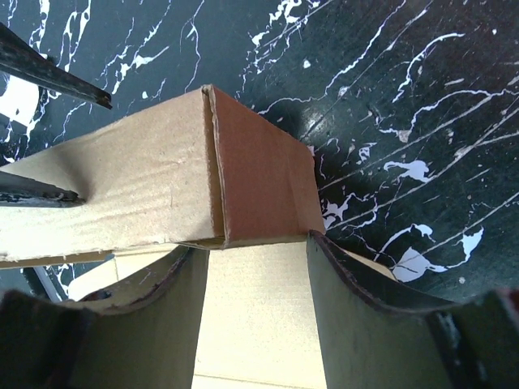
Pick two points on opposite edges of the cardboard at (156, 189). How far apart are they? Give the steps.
Real size ≈ 4.8 cm
Endpoints: (149, 109), (162, 243)
Size in pixels = √((162 - 149)² + (243 - 109)²) = 135 px
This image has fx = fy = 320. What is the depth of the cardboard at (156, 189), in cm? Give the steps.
Depth = focal length · real size / size in pixels = 320 · 4.8 / 135 = 11.4 cm
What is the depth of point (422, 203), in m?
0.15
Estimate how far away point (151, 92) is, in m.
0.23
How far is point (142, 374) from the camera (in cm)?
6.8
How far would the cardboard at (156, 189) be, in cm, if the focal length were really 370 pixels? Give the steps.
Depth = focal length · real size / size in pixels = 370 · 4.8 / 135 = 13.2 cm
